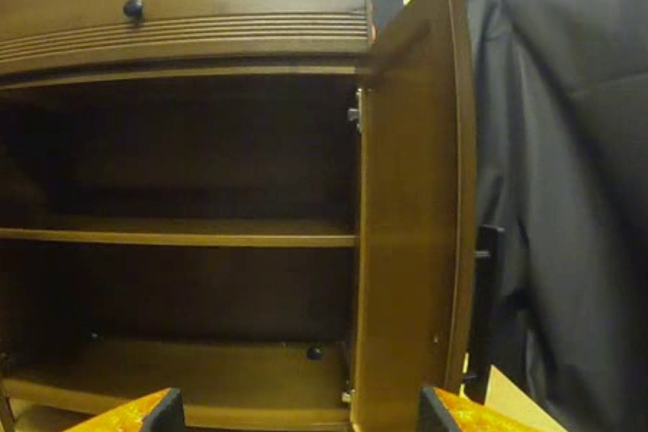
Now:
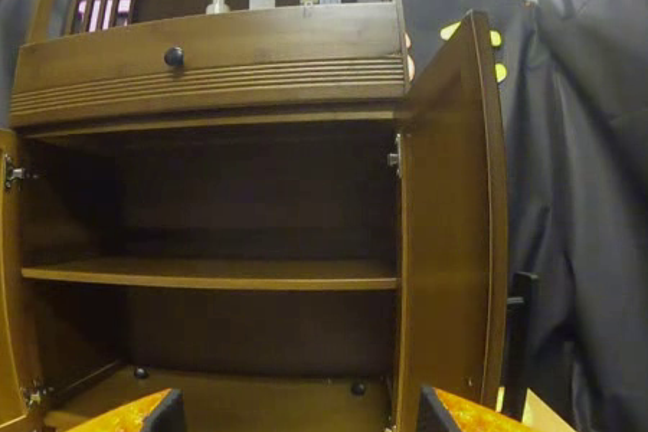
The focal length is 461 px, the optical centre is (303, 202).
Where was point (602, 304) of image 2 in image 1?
[557, 274]
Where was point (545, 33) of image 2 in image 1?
[507, 6]
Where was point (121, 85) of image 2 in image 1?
[77, 36]
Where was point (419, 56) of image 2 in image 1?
[382, 15]
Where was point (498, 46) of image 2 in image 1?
[465, 9]
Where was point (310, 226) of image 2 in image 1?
[264, 187]
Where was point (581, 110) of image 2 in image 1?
[540, 81]
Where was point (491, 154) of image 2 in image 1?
[461, 99]
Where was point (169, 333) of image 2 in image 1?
[121, 297]
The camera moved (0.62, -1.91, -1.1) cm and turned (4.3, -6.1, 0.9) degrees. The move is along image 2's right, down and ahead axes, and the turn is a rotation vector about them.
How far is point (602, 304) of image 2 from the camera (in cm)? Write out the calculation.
Same point in image 1: (557, 274)
Lens distortion: too large to triangulate
Estimated depth ≈ 89.9 cm
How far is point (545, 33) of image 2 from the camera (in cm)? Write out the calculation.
Same point in image 1: (507, 6)
Lens distortion: too large to triangulate
Estimated depth ≈ 119.1 cm
